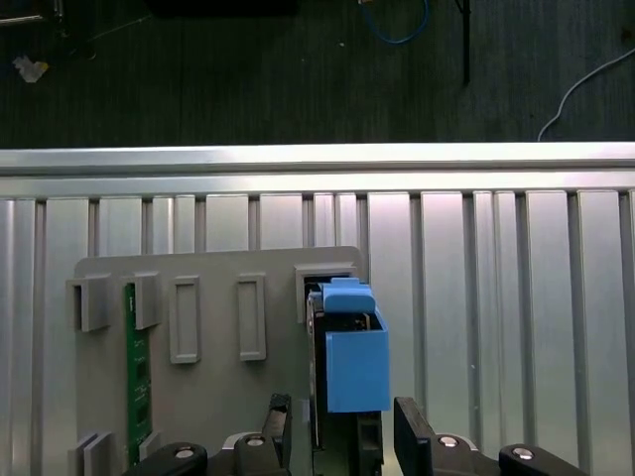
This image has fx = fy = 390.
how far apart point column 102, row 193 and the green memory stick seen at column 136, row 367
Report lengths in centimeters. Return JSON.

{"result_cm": 12.9}

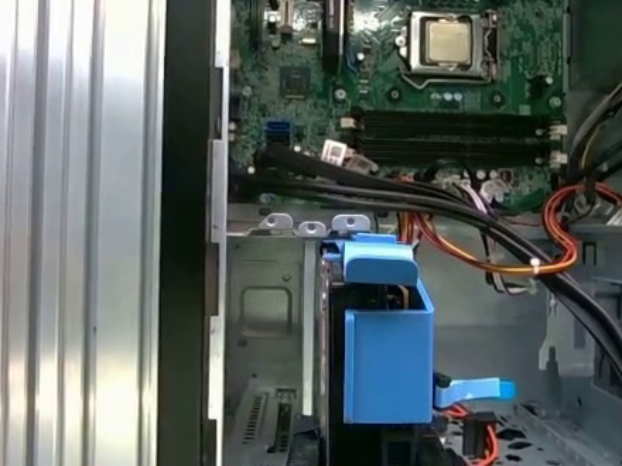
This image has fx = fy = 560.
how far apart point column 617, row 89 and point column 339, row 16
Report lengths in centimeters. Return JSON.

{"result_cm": 21.3}

